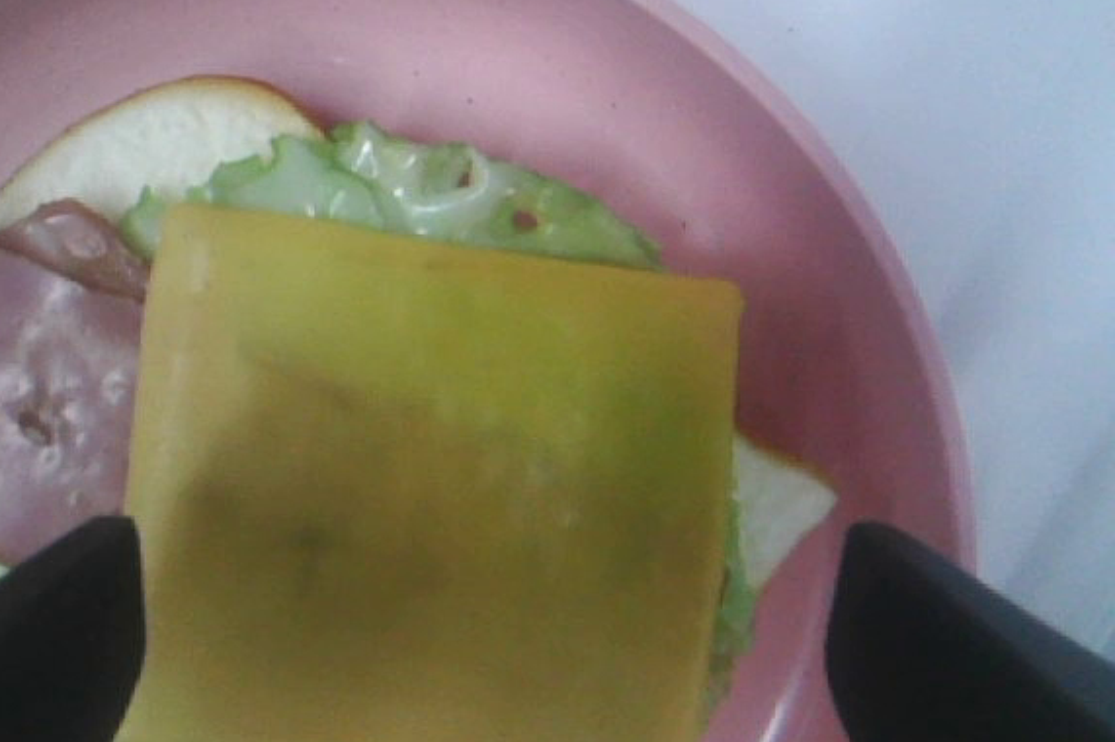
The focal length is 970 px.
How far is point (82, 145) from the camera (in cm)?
14.7
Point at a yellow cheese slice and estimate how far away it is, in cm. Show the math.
Pixel: (426, 500)
Edge pixels: (131, 475), (724, 539)
Span in pixels = sqrt((724 - 131)**2 + (539 - 475)**2) = 596 px
True span ~ 8.4 cm
Distance = focal length * true span / span in pixels = 970 * 8.4 / 596 = 13.7 cm
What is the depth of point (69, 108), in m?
0.160
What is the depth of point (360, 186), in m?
0.145
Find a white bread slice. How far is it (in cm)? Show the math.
Pixel: (163, 139)
Edge pixels: (112, 103), (147, 184)
Span in pixels = sqrt((147 - 112)**2 + (184 - 103)**2) = 88 px
True span ~ 1.3 cm
Distance = focal length * true span / span in pixels = 970 * 1.3 / 88 = 14.3 cm
